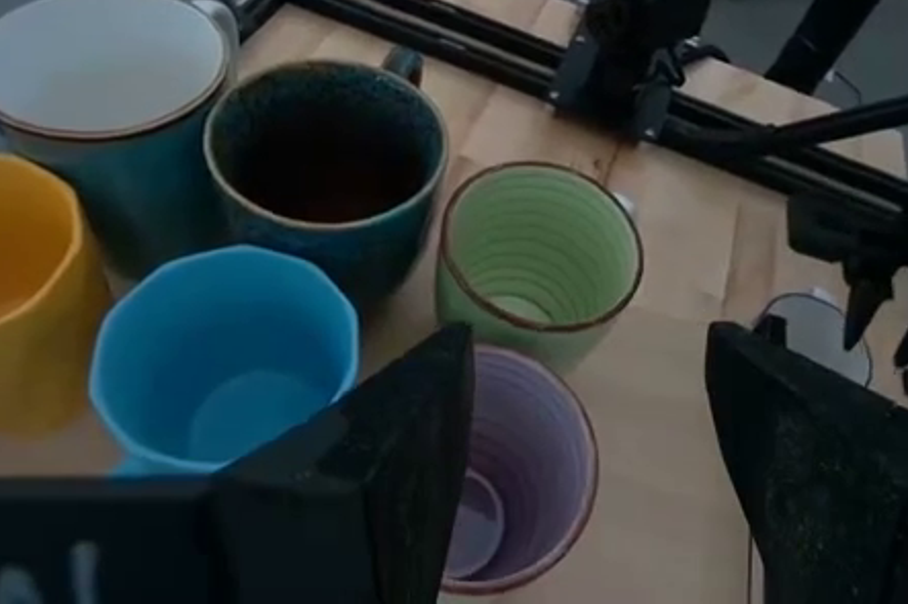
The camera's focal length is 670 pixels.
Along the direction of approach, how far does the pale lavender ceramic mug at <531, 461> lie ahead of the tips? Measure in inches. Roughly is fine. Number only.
5
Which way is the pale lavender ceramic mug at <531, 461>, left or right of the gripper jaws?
left
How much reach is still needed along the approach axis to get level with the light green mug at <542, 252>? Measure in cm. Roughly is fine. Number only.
21
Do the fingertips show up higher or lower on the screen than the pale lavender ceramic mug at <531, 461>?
Higher
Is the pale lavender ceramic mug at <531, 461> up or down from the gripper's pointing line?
down
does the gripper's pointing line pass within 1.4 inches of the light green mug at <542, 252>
No
